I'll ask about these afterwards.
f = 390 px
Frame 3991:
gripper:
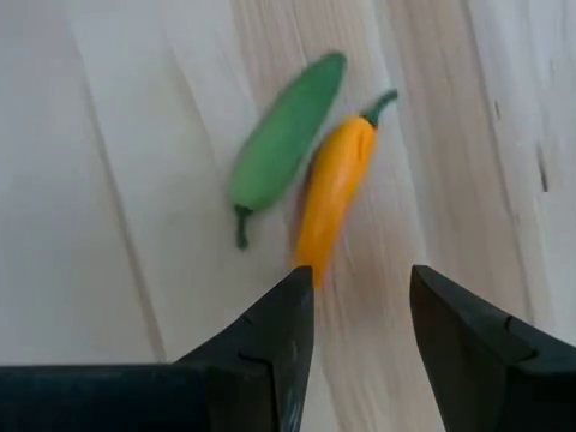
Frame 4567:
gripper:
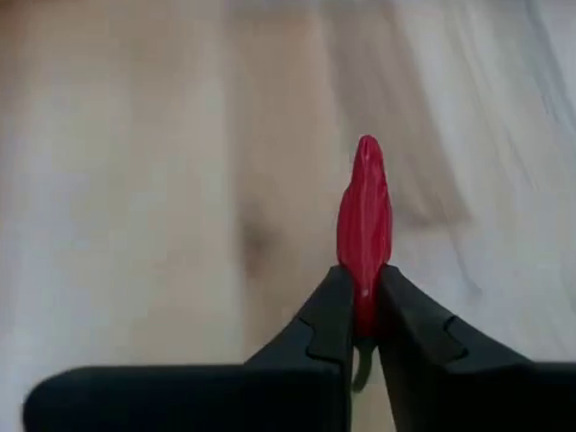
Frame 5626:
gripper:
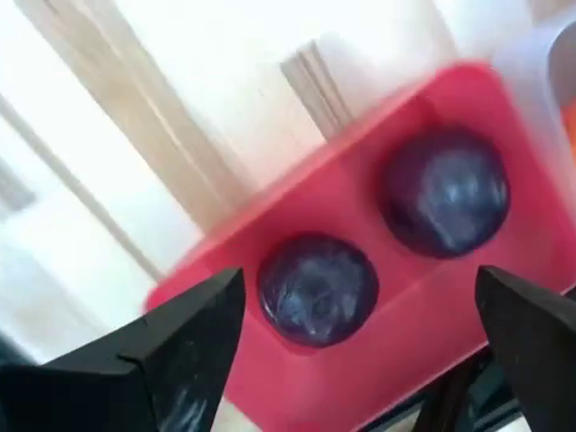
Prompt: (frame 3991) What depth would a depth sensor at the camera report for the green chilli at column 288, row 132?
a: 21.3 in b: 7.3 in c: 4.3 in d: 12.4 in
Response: c

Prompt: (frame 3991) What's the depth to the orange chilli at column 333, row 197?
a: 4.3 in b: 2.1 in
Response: a

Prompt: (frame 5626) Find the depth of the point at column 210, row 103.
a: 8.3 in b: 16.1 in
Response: a

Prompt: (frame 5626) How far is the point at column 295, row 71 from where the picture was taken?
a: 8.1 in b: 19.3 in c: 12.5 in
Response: a

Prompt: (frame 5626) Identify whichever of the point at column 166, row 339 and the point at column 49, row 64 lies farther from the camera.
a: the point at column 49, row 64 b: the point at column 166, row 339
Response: a

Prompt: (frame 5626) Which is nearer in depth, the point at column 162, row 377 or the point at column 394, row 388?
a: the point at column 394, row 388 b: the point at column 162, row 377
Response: b

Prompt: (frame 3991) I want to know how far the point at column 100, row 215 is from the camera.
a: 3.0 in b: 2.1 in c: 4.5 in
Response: c

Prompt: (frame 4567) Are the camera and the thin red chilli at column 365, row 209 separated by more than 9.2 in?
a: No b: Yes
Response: a

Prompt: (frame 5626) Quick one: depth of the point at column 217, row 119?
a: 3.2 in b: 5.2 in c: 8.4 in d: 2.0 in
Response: c

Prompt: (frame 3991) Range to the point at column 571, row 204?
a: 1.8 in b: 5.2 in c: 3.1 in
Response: b

